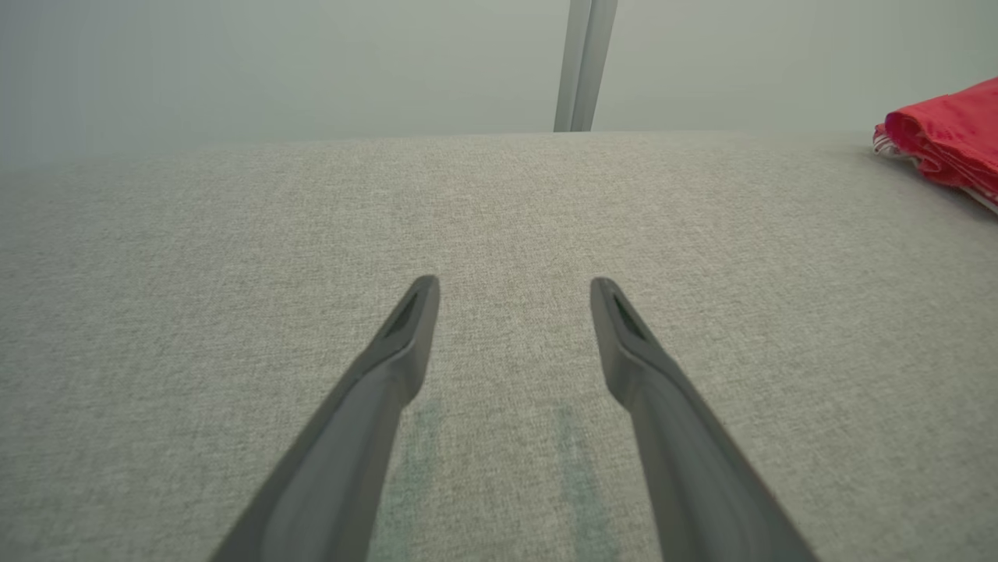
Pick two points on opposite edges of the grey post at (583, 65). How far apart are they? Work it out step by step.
Actual size ≈ 6.9 cm
Edges: (562, 63), (603, 68)
Size in the image = √((603 - 562)² + (68 - 63)²) = 41 px
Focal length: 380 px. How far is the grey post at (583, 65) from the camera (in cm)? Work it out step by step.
Distance = focal length · actual size / size in the image = 380 · 6.9 / 41 = 64.0 cm
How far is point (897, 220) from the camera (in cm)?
24.6
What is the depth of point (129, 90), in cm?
49.8
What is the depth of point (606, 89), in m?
0.629
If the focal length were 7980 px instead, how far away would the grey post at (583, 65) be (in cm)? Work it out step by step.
Distance = focal length · actual size / size in the image = 7980 · 6.9 / 41 = 1343.0 cm
